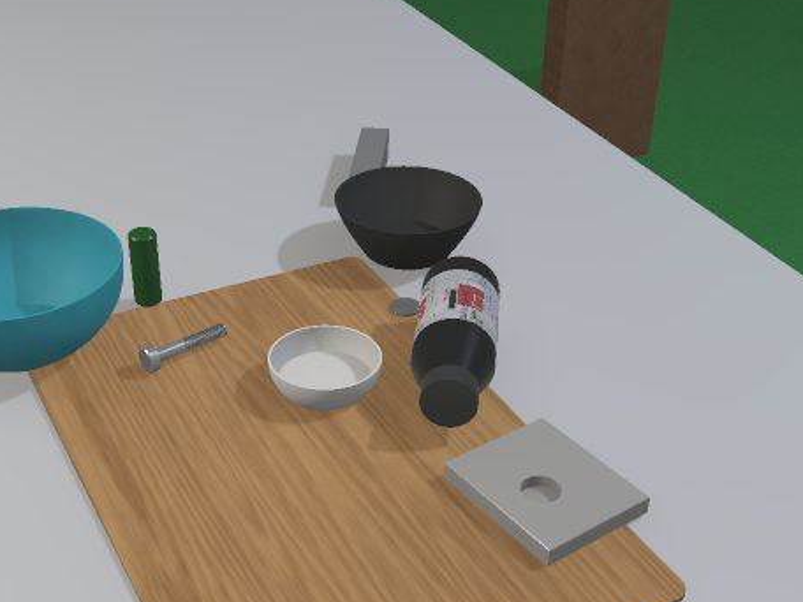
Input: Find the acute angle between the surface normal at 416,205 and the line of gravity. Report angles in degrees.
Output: 59
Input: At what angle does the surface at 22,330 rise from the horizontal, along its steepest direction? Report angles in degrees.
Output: 86
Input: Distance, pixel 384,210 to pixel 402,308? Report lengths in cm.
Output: 11
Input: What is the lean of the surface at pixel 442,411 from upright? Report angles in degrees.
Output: 0
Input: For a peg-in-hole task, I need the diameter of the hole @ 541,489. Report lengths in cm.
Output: 2
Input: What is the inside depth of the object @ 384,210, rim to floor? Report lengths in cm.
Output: 3
